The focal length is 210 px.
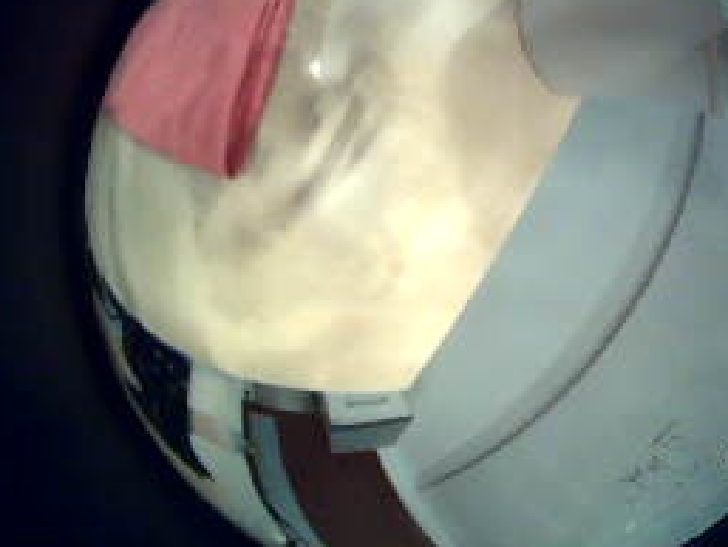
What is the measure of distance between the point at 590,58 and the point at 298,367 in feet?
1.597

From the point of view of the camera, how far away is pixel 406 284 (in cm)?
25.5

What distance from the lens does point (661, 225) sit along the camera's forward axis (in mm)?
161

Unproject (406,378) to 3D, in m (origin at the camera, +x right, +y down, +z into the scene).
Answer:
(0.061, 0.191, 0.384)

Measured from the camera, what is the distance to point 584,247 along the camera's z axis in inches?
15.31

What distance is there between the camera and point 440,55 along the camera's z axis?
0.114 meters

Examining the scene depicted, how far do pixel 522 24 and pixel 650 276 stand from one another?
2.128ft

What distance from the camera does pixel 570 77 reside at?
0.076 meters

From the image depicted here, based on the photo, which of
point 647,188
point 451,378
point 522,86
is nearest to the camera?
point 522,86

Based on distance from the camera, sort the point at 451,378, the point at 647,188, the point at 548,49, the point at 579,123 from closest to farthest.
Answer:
the point at 548,49 → the point at 647,188 → the point at 579,123 → the point at 451,378

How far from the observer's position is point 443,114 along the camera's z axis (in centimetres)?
14.7

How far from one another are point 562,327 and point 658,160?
614mm

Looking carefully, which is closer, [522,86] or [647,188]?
[522,86]

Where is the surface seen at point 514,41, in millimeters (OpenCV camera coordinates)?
(121, -234, 91)

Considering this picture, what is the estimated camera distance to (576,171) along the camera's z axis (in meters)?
0.395

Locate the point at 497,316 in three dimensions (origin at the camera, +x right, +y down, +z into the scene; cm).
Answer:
(46.6, 18.4, 69.4)

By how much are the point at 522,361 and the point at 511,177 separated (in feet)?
2.191

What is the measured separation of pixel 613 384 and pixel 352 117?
781mm

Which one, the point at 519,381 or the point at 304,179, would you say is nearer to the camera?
the point at 304,179

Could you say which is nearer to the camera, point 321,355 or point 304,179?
point 304,179

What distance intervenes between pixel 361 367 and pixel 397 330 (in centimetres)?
9.0

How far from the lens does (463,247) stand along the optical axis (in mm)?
237

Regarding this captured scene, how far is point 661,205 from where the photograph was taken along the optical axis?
15.0 centimetres
